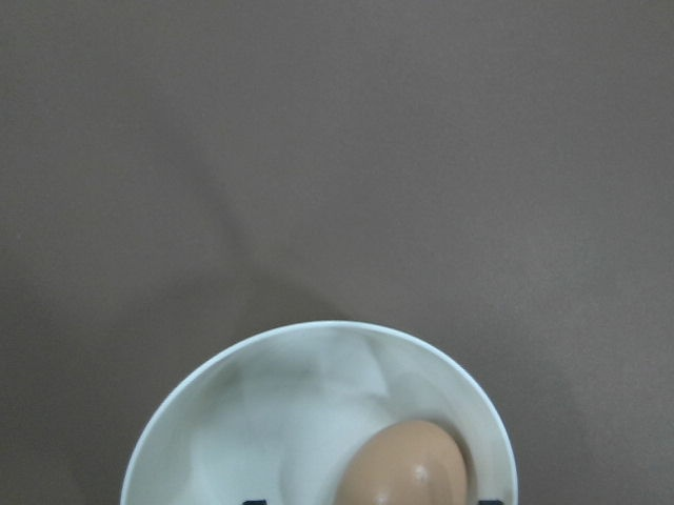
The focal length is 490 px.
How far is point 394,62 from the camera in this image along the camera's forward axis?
18.1 centimetres

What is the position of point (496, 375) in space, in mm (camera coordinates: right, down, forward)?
(65, 49, 199)

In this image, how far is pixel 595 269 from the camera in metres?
0.20

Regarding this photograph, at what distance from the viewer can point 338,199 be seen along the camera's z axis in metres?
0.18

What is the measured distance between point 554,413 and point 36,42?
0.24 meters

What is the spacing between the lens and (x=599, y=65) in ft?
0.63

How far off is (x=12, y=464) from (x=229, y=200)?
12.5cm

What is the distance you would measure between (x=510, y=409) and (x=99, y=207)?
6.96 inches

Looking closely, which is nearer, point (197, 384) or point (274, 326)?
point (197, 384)

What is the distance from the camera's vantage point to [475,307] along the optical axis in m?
0.20

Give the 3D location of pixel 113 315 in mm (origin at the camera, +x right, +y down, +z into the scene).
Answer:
(-81, 22, 177)

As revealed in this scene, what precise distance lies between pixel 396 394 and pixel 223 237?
0.09 meters

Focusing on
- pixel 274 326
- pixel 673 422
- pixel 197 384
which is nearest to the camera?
pixel 197 384

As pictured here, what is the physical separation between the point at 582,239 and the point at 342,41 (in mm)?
122

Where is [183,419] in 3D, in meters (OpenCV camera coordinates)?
(-0.051, 0.055, 0.163)

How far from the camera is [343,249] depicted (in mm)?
186

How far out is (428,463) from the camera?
160 mm

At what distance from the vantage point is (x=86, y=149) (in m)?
0.17

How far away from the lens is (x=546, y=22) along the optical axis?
7.38 inches

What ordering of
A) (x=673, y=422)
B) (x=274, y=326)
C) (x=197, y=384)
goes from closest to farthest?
1. (x=197, y=384)
2. (x=274, y=326)
3. (x=673, y=422)

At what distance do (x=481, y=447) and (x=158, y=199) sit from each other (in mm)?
142

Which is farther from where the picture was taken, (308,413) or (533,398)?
(533,398)
